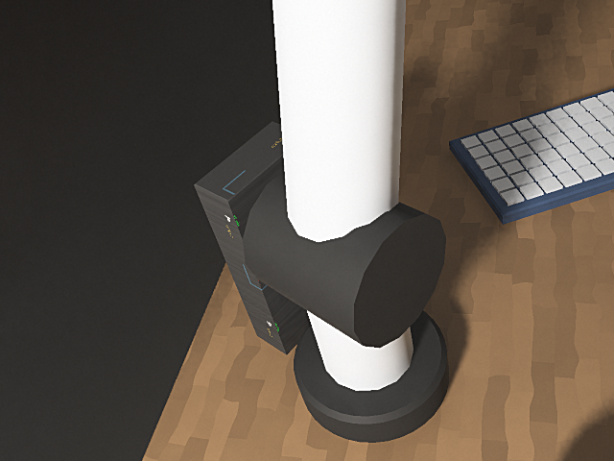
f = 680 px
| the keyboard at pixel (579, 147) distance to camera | 67.7 centimeters |
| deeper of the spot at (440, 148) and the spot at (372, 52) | The spot at (440, 148) |
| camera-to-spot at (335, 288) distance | 40.1 centimeters |
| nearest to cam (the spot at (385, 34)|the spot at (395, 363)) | The spot at (385, 34) |
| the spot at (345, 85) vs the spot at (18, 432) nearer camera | The spot at (345, 85) |
